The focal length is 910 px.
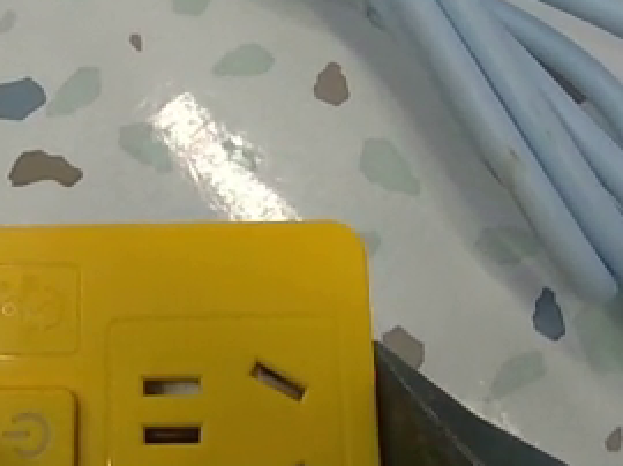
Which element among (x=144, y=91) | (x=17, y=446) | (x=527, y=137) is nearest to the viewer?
(x=17, y=446)

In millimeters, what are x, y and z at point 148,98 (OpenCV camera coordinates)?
(-39, -32, 215)

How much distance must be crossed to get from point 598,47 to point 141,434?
151mm

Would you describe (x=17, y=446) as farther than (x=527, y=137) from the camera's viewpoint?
No

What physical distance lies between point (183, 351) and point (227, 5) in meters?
0.12

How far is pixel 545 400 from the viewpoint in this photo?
0.619 feet

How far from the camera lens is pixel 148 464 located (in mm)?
115

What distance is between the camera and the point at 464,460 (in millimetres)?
97

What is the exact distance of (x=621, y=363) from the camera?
18.9 centimetres

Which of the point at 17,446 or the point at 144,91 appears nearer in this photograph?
the point at 17,446

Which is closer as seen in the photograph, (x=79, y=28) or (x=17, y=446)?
(x=17, y=446)

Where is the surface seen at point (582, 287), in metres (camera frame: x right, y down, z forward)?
(0.052, 0.011, 0.187)

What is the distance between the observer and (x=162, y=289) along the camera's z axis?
0.12 m

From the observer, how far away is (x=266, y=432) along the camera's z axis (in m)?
0.12

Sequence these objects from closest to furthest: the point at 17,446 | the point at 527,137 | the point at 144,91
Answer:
the point at 17,446
the point at 527,137
the point at 144,91

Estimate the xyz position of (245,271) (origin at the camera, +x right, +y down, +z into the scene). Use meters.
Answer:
(-0.009, 0.005, 0.124)

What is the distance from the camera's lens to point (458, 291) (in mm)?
195

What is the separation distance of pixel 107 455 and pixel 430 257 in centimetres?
9.9

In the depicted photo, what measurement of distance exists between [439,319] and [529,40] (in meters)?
0.06

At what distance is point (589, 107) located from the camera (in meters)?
0.21

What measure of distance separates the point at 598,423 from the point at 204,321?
9.9cm

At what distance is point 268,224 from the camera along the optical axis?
12.7cm

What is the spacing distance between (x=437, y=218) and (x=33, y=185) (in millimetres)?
93
